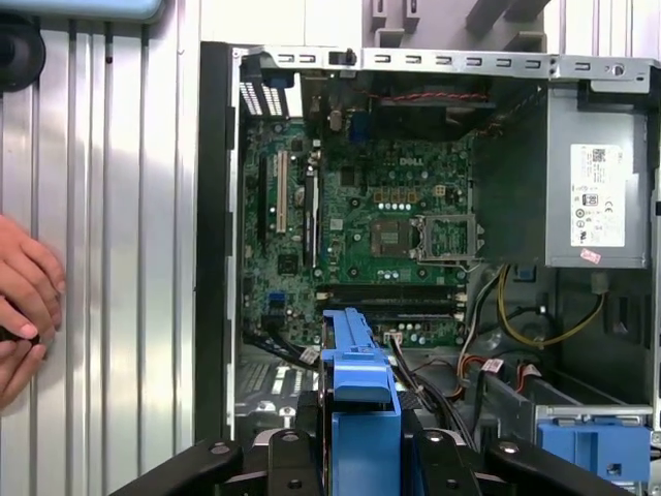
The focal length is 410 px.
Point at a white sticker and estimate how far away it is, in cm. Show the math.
Location: (597, 164)
Edges: (598, 145), (598, 246)
Span in the image = 246 − 145 = 101 px
Real span ≈ 7.8 cm
Distance from the camera = focal length × real span ÷ span in the image = 410 × 7.8 ÷ 101 = 31.7 cm
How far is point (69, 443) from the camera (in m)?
0.456
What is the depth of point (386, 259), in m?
0.447
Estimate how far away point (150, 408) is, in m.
0.459
